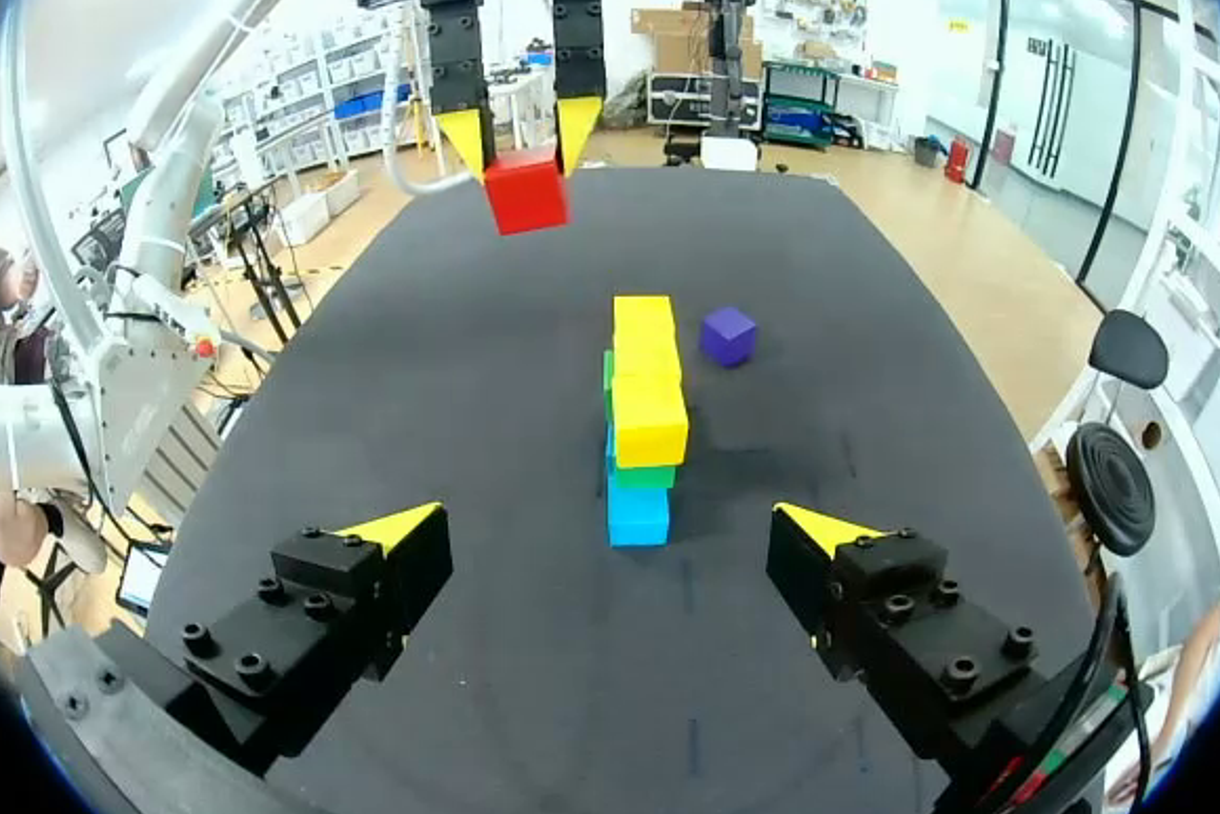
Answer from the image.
<question>Which side of the purple cube at (726,329), right or left, should a spoon go if it must sit between the purple cube at (726,329) and the red cube at (524,186) in the picture?</question>
<answer>left</answer>
<question>Hauling the red cube at (524,186) over to the purple cube at (726,329), which side of the red cube at (524,186) is the leading side, left or right?</question>
<answer>right</answer>
<question>If the items were numbered upward starting from the bottom of the picture, which of the purple cube at (726,329) or the red cube at (524,186) gets the larger number?</question>
<answer>the red cube</answer>
<question>If the image is covered over from the bottom upward, is the purple cube at (726,329) hidden before the red cube at (524,186)?</question>
<answer>yes</answer>
